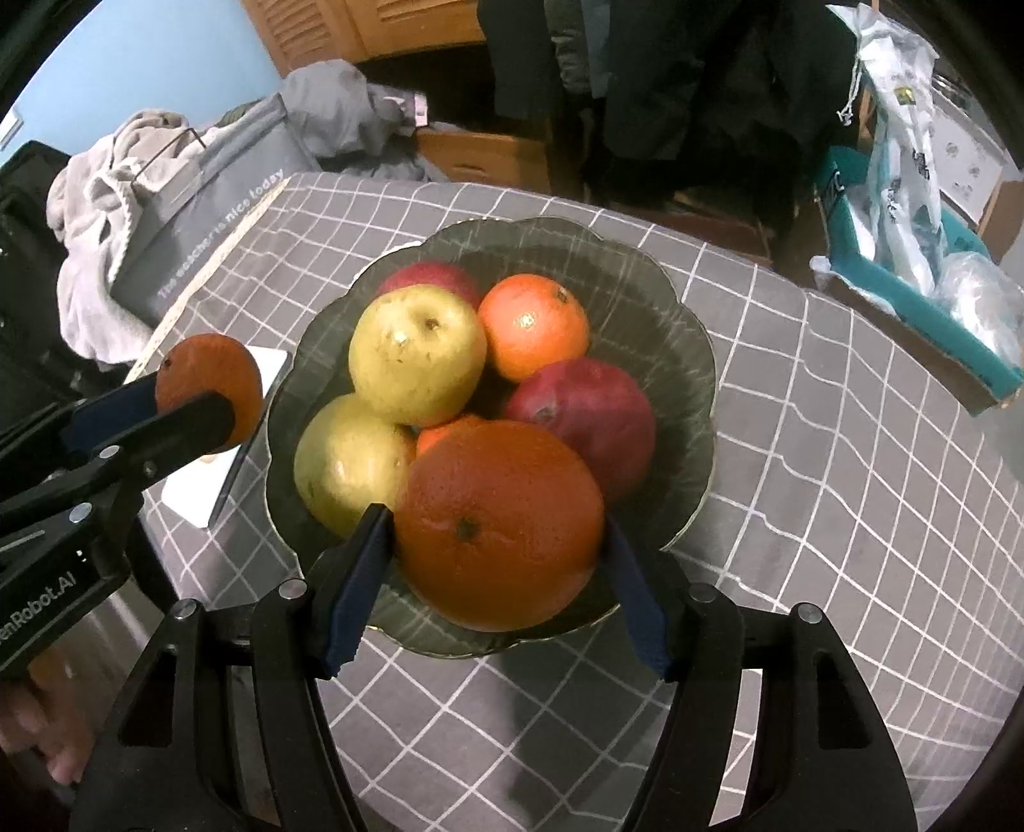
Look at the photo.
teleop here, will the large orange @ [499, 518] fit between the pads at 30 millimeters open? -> no
